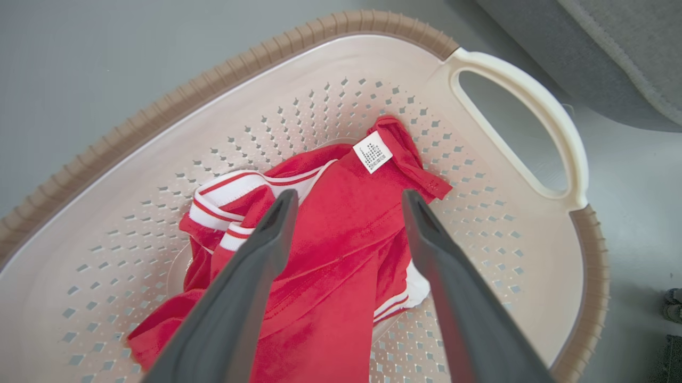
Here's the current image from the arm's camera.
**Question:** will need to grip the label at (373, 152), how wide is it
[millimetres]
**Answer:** 22 mm

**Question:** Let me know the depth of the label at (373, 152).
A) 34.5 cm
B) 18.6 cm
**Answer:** B)

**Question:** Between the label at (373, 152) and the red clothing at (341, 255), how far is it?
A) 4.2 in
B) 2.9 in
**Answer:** B)

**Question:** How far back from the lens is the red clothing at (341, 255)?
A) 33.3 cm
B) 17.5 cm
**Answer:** B)

